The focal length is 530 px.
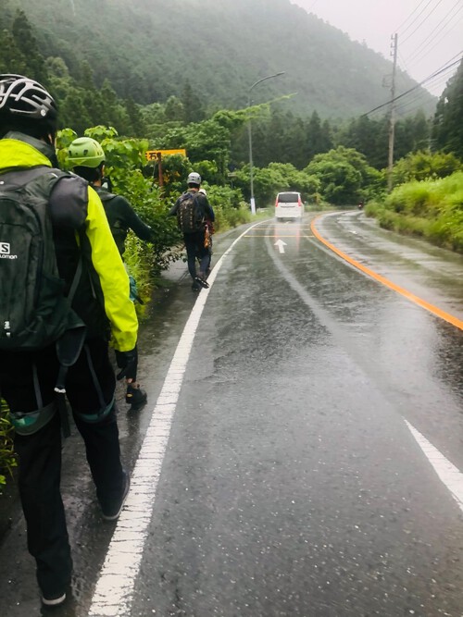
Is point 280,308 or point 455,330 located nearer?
point 455,330

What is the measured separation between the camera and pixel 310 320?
6723mm

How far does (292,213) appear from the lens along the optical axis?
34531 millimetres

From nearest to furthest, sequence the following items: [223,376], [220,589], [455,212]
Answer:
[220,589] < [223,376] < [455,212]

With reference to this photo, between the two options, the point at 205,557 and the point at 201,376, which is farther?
the point at 201,376

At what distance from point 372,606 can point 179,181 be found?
25.8 metres

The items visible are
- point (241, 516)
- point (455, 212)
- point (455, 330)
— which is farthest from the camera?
point (455, 212)

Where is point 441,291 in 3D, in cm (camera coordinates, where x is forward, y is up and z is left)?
(836, 26, -333)

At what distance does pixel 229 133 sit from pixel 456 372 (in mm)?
35755

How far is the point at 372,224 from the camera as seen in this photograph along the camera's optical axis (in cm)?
2892

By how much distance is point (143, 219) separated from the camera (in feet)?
28.2

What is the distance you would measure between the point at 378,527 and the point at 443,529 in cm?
31

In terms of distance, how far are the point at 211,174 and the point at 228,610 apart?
36.2 meters

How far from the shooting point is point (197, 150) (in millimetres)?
37125

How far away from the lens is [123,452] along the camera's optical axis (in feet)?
11.3

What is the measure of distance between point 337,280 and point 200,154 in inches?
1171

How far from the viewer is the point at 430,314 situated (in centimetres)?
686

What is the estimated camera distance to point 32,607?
7.15 ft

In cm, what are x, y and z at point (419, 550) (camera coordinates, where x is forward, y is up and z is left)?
(242, -112, -87)

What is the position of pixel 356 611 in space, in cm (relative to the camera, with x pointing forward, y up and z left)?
(210, -121, -50)

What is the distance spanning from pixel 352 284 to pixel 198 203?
303 centimetres

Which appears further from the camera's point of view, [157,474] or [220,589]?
[157,474]

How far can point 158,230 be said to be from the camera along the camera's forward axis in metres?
9.08
